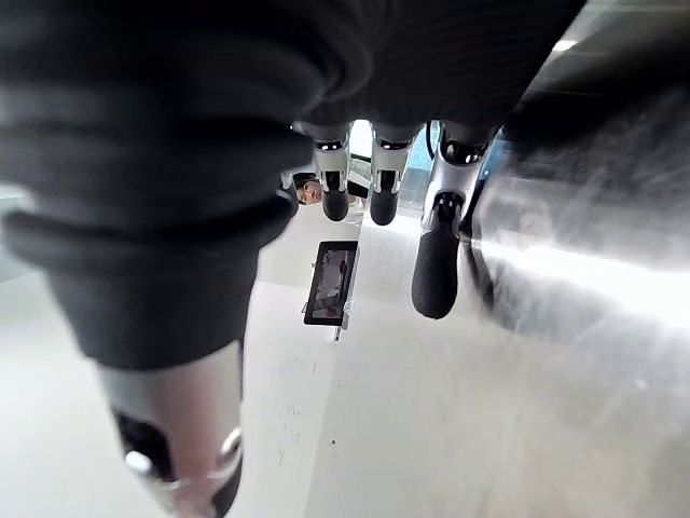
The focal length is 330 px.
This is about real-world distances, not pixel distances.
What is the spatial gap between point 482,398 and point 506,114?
0.11m

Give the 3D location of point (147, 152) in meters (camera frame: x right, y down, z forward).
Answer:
(-0.026, -0.017, 0.046)

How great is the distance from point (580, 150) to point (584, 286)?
5.9cm

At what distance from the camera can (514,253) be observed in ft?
0.48

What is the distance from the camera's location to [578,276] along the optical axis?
10.9 centimetres

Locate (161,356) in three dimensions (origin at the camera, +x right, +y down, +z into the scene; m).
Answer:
(-0.032, 0.016, 0.059)

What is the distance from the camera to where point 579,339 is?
10.1 centimetres

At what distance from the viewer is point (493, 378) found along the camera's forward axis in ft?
0.44

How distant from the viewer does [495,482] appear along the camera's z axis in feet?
0.37

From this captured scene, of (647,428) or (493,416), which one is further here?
(493,416)

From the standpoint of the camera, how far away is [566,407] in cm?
9.7

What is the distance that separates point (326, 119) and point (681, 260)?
10.1 centimetres

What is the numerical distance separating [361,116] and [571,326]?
0.309ft

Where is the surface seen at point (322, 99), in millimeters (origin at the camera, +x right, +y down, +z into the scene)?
(-3, -37, 71)

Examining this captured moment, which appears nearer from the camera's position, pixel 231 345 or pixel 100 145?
pixel 100 145

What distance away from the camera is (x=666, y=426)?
7.1 centimetres

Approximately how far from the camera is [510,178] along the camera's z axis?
0.17 m

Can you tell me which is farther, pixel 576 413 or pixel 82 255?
pixel 576 413

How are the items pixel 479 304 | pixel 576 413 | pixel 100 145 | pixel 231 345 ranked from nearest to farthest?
pixel 100 145
pixel 231 345
pixel 576 413
pixel 479 304

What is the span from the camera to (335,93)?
0.07 meters

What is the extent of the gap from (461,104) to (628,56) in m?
0.07

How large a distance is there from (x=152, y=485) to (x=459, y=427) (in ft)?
0.40

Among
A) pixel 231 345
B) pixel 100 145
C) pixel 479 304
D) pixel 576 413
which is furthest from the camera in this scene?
pixel 479 304
